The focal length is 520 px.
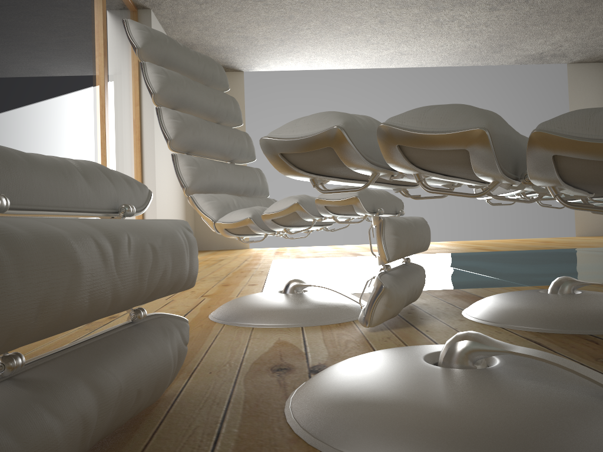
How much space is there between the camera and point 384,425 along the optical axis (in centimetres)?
64

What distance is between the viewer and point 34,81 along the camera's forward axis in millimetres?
2924

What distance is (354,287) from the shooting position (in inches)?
91.7

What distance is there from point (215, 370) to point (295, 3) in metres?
4.67

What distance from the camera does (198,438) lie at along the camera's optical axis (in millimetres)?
703

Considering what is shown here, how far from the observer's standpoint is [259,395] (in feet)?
2.87

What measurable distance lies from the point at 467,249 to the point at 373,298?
405 centimetres

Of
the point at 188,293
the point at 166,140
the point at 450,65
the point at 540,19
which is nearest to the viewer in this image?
the point at 166,140

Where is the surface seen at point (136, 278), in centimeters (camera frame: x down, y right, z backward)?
(8, -20, -64)

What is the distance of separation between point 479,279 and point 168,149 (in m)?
4.03

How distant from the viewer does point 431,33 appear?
6022 millimetres

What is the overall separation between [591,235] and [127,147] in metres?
6.27

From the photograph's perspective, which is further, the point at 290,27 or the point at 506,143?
the point at 290,27

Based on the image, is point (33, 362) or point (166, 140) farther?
point (166, 140)

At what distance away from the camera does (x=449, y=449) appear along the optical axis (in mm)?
584

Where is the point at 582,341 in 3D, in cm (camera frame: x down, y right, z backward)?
(30, 63, -117)

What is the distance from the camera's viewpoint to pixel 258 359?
1.11m

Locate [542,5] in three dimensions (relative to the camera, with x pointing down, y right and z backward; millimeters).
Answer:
(-2093, 2456, -5316)

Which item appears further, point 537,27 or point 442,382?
point 537,27

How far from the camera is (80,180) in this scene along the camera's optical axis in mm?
716

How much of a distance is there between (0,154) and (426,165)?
48cm

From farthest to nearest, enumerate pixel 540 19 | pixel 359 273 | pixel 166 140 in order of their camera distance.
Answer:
pixel 540 19
pixel 359 273
pixel 166 140

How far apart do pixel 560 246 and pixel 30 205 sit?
518cm
